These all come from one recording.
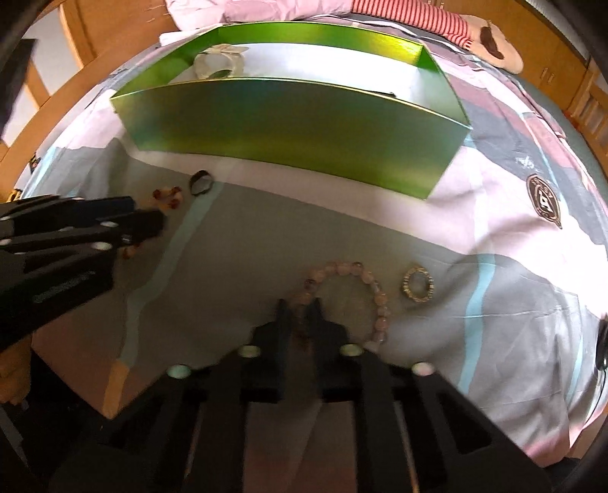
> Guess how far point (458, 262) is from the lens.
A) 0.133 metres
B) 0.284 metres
A
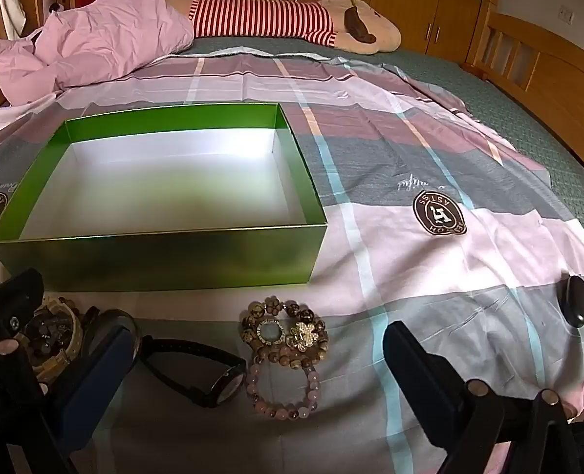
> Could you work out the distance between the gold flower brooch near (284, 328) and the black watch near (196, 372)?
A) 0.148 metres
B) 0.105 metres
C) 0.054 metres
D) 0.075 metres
D
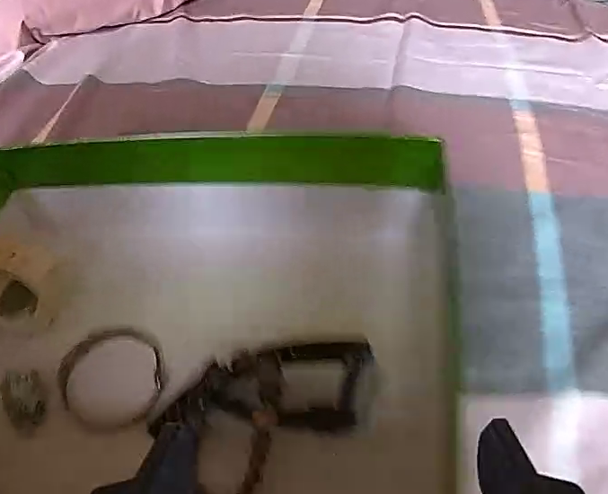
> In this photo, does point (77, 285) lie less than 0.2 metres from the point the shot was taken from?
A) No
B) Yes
A
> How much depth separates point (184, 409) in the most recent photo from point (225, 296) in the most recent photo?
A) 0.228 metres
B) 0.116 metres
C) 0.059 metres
C
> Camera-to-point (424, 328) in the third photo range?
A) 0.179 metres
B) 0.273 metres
B
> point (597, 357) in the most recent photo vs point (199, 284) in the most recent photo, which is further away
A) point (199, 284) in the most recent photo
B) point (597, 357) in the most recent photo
A
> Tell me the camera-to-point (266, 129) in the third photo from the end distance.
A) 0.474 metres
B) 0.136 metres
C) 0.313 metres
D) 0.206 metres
B
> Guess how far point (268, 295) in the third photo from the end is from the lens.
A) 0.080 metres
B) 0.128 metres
B
